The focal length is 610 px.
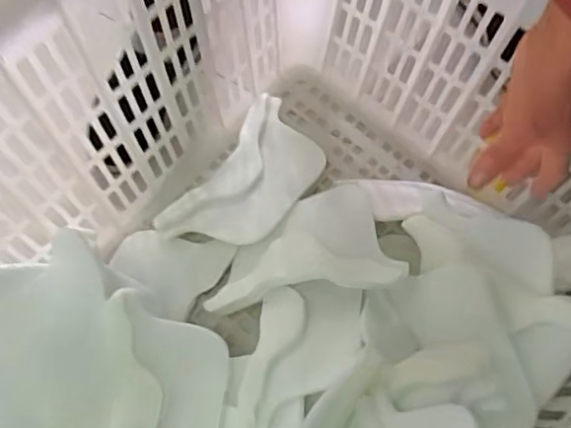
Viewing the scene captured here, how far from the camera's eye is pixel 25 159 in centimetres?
56.7

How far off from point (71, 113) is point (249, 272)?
0.26m

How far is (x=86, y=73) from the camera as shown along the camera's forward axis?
22.04 inches

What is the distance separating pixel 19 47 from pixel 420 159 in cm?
52.4

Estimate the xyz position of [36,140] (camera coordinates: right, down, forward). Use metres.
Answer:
(-0.229, -0.068, 0.563)

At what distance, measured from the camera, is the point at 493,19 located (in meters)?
0.61

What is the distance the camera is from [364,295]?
0.69 metres

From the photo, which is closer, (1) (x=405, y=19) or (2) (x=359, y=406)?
(2) (x=359, y=406)

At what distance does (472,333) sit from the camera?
581 mm

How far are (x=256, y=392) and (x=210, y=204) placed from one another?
0.784 ft

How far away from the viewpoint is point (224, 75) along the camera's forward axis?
2.461ft

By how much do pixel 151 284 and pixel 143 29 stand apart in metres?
0.30

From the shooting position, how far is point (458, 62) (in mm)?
676

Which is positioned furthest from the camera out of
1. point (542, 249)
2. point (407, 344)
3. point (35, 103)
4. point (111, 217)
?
point (111, 217)

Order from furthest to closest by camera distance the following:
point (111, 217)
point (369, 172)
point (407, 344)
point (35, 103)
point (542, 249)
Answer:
1. point (369, 172)
2. point (111, 217)
3. point (407, 344)
4. point (542, 249)
5. point (35, 103)

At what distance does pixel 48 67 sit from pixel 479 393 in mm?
466

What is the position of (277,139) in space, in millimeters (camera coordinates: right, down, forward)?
(-10, -97, 799)

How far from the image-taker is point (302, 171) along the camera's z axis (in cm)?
77.6

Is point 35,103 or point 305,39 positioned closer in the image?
point 35,103

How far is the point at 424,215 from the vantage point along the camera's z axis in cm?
65.1

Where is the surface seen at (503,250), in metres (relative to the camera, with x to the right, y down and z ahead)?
(0.214, 0.036, 0.601)

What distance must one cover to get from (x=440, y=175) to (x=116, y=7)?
47.3 centimetres

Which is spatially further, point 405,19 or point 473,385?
point 405,19
